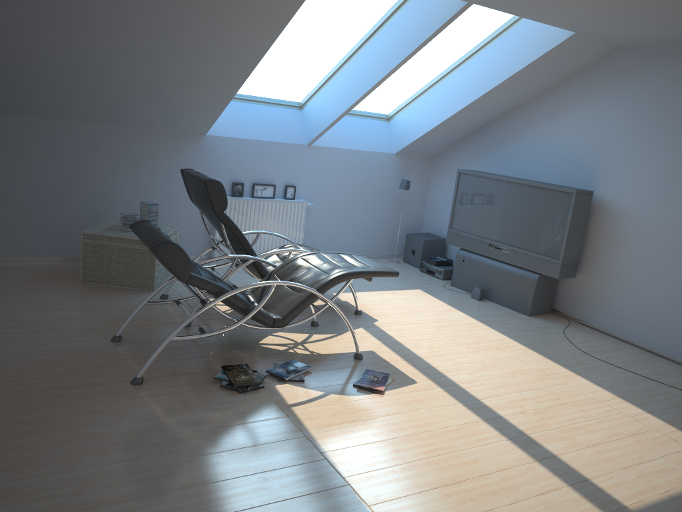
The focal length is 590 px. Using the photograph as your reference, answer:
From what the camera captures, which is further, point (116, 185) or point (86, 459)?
point (116, 185)

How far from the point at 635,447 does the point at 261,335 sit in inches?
114

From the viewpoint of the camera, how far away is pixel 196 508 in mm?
2740

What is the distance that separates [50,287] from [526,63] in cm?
528

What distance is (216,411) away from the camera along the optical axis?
364 centimetres

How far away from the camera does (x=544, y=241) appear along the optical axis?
639cm

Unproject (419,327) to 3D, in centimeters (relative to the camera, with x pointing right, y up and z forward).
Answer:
(76, -69, 571)

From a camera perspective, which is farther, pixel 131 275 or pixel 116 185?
pixel 116 185

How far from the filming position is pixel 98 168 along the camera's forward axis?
6403mm

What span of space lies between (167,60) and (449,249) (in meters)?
4.65

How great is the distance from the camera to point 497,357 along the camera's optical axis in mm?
5147

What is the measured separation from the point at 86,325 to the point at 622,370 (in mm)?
4572

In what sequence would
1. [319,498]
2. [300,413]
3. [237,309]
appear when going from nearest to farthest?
[319,498]
[300,413]
[237,309]

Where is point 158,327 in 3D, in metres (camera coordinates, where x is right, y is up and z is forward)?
(-1.51, -0.59, 4.88)

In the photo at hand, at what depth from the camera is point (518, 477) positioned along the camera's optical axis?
3.33 metres

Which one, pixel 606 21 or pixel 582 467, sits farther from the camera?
pixel 606 21

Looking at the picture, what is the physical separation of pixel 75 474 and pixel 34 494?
0.68 ft

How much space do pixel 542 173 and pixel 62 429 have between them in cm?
569

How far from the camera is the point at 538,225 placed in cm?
645

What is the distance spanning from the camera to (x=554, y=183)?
6.78m

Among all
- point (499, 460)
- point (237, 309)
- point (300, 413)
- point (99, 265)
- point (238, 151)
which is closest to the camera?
point (499, 460)

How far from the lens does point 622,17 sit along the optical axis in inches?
192

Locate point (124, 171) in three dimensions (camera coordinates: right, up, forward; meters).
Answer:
(-2.40, 0.93, 6.55)
